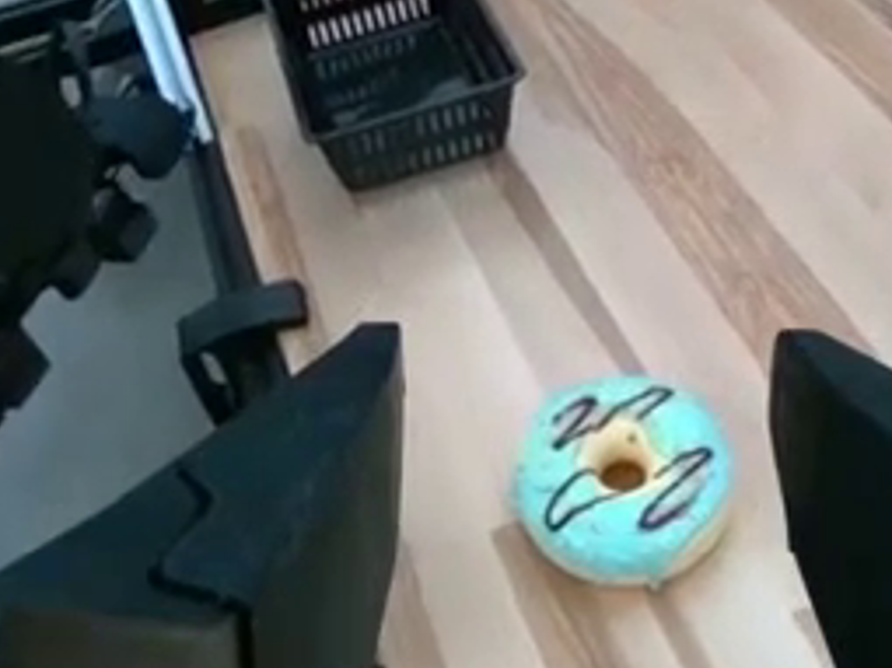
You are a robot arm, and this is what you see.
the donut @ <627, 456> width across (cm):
8
